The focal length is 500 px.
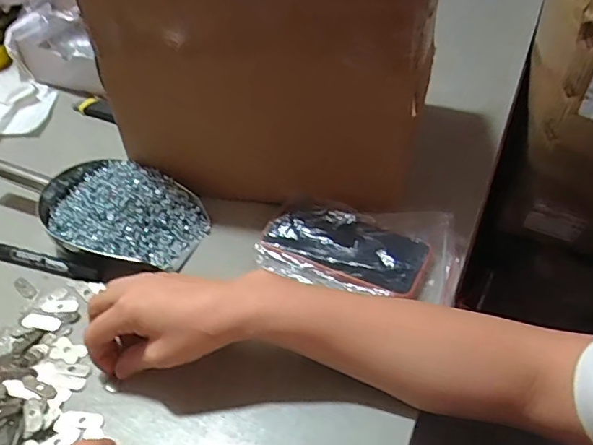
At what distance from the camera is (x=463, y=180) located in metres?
0.702

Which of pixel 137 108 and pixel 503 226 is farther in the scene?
pixel 503 226

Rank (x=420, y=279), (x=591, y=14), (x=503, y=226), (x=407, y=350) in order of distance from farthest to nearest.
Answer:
(x=503, y=226) → (x=591, y=14) → (x=420, y=279) → (x=407, y=350)

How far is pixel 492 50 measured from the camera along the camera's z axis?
3.996 feet

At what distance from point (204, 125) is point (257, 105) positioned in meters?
0.068

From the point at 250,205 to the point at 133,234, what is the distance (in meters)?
0.133

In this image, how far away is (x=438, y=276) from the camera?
17.82 inches

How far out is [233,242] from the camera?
1.714ft

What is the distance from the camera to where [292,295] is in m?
0.382

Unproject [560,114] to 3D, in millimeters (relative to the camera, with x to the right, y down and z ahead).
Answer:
(367, -150, 721)

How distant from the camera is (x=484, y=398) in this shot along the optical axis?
36.7 centimetres

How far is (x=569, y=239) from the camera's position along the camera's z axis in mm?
834

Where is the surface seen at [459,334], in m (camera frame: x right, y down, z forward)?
(0.119, 0.082, 0.377)

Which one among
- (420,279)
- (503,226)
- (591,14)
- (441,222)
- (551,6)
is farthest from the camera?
(503,226)

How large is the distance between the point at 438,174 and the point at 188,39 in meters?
0.393

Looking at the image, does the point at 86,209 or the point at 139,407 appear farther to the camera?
the point at 86,209

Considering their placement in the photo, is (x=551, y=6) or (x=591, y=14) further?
(x=551, y=6)

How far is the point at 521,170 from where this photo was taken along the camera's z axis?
0.781m

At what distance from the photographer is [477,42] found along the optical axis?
47.18 inches

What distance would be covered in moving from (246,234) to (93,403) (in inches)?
8.59

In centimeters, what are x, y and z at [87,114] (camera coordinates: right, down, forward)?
(-30.6, -15.8, 71.9)

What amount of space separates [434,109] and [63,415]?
1.858ft

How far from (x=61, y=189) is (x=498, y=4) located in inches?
39.02
